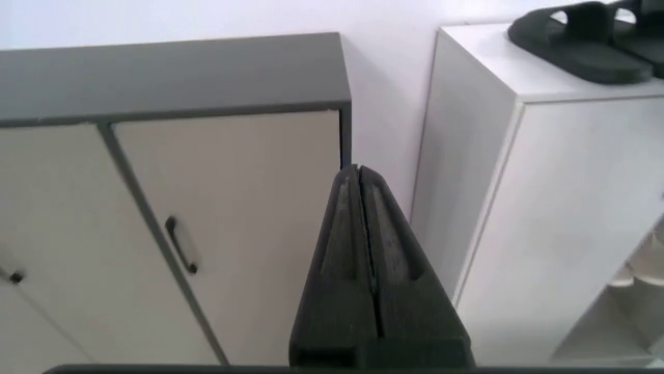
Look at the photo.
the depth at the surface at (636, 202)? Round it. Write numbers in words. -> Forty-six centimetres.
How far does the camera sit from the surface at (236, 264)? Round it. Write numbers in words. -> Fifty-three centimetres.
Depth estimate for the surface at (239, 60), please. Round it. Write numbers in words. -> Fifty-two centimetres.
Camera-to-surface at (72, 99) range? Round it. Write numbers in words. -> Forty-three centimetres.
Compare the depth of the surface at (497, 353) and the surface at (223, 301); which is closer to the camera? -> The surface at (223, 301).
